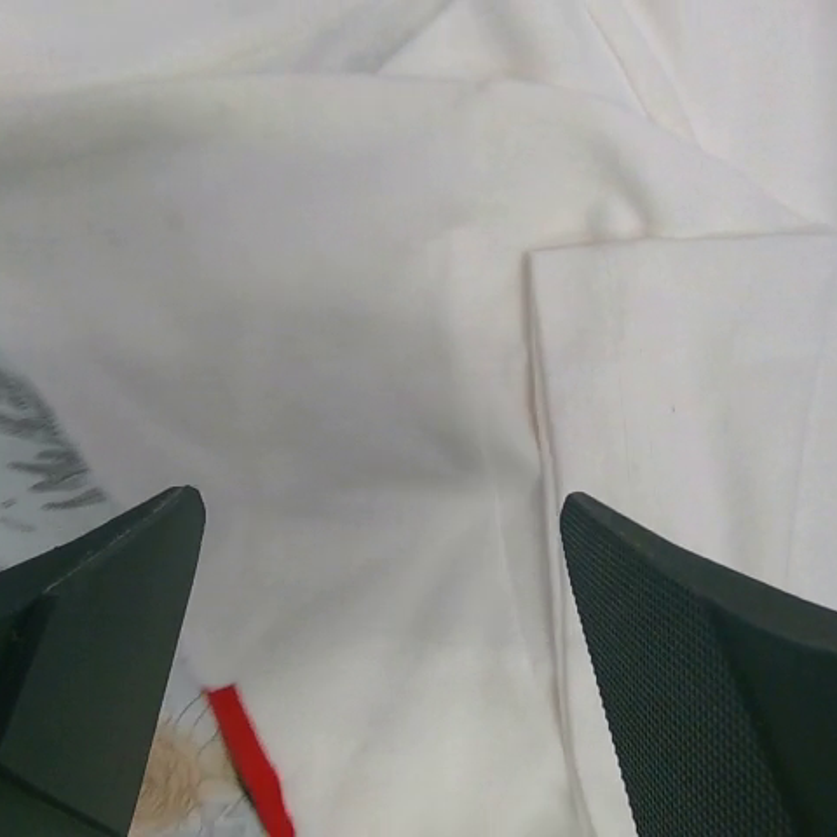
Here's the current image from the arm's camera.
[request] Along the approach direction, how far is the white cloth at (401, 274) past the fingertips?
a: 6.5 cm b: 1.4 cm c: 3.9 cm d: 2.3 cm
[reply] a
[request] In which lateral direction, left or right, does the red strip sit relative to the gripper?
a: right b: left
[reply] b
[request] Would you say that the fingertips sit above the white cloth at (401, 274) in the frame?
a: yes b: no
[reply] b
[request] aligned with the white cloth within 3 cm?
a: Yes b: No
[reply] a
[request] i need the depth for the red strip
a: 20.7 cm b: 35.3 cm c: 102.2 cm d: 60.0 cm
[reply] a
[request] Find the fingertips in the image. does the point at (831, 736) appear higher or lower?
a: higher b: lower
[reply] b
